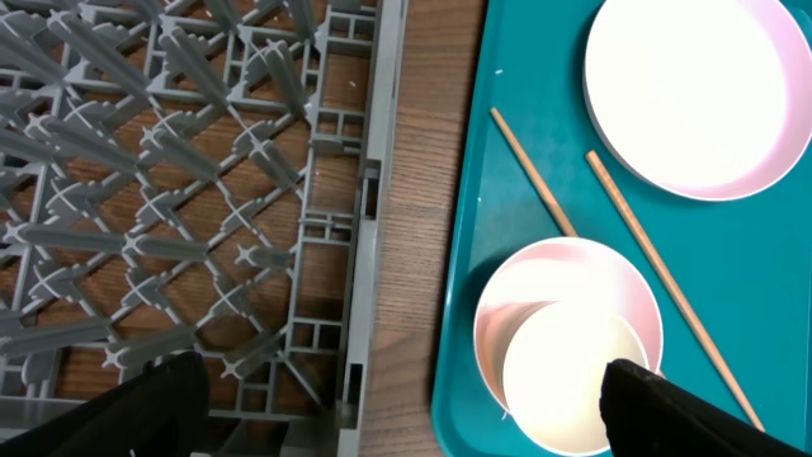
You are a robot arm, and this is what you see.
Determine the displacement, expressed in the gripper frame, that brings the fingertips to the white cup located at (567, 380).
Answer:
Go 8 cm right, 9 cm down and 9 cm forward.
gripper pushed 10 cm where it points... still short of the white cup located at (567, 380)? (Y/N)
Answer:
N.
